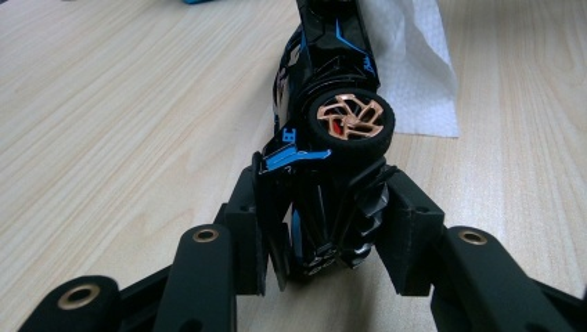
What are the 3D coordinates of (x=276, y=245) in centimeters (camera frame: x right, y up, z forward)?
(-0.5, -2.1, 8.1)

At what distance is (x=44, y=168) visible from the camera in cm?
16.7

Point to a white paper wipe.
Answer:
(416, 68)

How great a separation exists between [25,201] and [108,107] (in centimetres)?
7.3

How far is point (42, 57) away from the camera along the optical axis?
247 mm

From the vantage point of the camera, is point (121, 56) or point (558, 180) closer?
point (558, 180)

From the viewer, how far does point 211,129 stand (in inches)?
6.81

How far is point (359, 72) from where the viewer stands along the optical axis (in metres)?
0.092

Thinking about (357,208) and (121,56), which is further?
(121,56)

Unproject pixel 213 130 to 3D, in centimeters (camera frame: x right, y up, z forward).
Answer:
(-4.6, 2.0, 17.2)

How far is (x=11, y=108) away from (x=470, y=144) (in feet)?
0.949

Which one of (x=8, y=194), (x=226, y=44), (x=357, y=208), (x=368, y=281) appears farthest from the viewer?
(x=226, y=44)

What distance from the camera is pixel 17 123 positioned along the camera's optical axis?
195mm

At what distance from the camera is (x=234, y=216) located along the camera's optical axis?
0.072 m

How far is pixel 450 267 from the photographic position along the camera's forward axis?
63mm

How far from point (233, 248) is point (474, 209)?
10.7 cm

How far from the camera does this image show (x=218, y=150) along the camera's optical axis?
0.532ft

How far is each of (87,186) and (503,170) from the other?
0.671 feet
